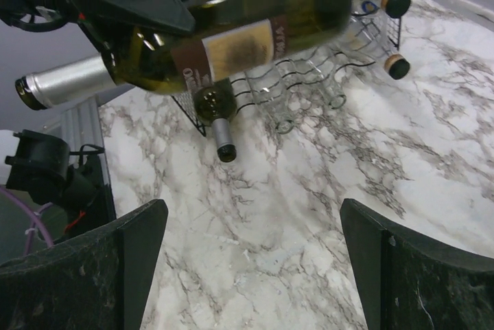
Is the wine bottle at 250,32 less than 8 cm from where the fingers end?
no
